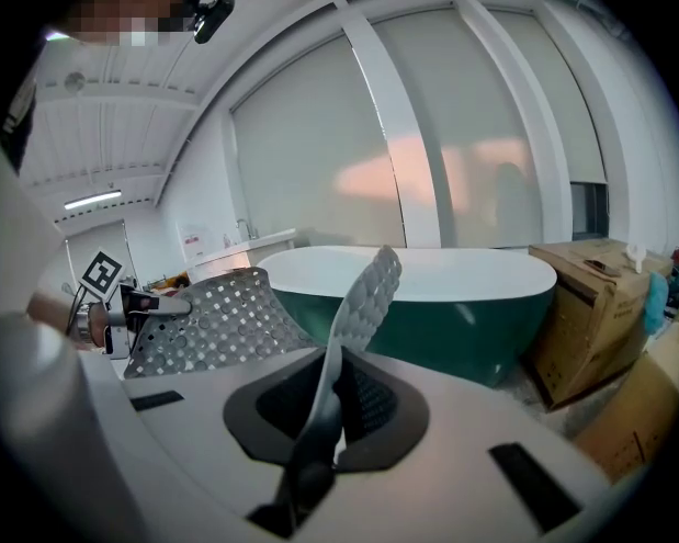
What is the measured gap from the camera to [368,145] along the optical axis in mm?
977

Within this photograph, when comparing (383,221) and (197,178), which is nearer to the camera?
(383,221)

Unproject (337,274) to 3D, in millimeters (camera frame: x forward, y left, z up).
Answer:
(1027, 13, -21)

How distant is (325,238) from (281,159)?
846mm

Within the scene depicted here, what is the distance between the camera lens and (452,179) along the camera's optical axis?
861mm

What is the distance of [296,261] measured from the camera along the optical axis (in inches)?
38.69

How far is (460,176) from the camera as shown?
2.730 ft

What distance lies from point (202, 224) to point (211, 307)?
8.153 ft

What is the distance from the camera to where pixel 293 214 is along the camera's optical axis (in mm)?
1399

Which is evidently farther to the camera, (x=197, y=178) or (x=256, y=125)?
(x=197, y=178)

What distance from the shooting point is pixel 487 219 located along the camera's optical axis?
842mm

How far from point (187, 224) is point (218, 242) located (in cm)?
120.9

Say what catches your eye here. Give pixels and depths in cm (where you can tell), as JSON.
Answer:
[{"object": "tub", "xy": [444, 291]}, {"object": "mat", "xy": [211, 317], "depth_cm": 25.4}]

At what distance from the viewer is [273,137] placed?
122.7 centimetres

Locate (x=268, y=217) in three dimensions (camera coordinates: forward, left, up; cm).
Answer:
(153.3, 71.5, 53.9)

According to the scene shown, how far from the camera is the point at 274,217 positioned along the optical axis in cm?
149.6

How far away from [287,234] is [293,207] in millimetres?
341

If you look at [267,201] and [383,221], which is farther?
[267,201]
